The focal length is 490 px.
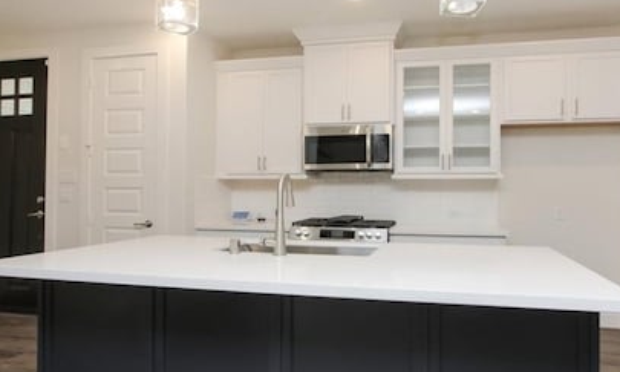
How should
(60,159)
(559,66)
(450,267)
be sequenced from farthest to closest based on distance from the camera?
(60,159) → (559,66) → (450,267)

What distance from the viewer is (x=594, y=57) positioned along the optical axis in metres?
3.69

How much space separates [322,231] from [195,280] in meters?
2.27

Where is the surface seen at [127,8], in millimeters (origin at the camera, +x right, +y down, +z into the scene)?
(-1408, -1383, 3903)

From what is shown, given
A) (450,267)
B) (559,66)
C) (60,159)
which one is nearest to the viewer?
(450,267)

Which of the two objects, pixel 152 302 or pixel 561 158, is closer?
pixel 152 302

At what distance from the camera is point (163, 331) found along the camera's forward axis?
6.86 feet

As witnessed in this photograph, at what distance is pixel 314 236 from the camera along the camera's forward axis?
394 centimetres

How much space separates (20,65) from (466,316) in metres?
4.60

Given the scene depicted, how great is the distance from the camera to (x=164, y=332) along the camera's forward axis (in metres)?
2.09

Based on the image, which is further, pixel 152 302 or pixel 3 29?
pixel 3 29

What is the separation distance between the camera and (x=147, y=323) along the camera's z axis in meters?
2.11

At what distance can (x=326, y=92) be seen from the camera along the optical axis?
13.7 ft

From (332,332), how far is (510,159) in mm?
2942

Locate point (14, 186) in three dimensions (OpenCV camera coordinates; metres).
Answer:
(-2.68, 0.00, 4.66)

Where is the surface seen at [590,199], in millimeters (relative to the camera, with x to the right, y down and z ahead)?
(2377, 117, 4006)

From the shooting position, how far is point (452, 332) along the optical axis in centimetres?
176

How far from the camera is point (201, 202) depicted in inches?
174

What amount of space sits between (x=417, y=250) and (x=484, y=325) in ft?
2.18

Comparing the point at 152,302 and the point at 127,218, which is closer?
the point at 152,302

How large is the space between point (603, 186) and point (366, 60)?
2263 mm

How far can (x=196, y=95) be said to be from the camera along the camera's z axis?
4.30 meters

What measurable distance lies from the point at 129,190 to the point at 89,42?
135 cm
